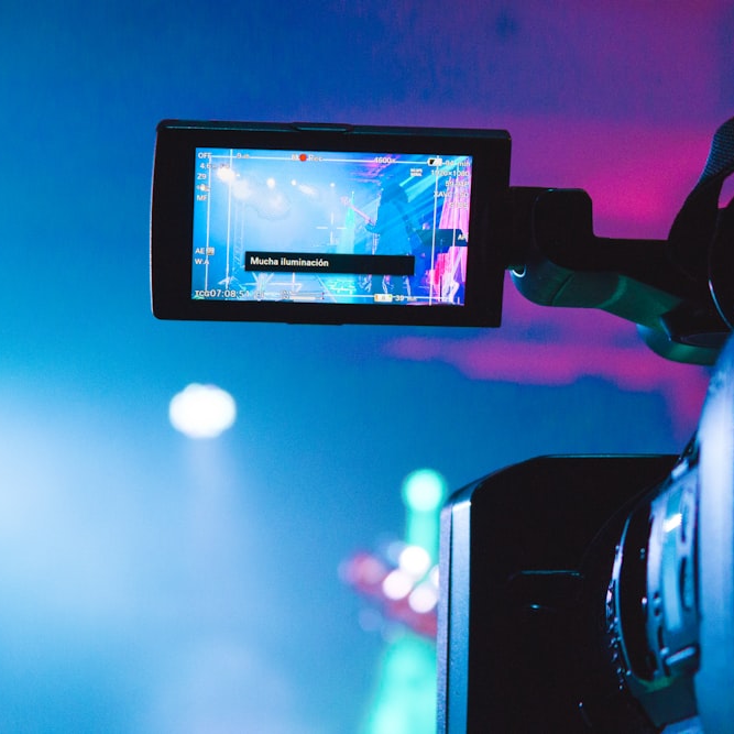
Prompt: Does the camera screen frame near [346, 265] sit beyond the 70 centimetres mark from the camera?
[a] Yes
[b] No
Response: [b]

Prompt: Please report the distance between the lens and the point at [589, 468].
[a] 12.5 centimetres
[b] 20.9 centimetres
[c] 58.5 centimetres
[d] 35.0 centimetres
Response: [d]

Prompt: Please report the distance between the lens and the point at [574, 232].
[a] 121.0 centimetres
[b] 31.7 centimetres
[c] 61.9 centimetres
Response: [b]

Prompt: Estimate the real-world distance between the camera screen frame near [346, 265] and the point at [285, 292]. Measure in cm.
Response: 2.0 centimetres.

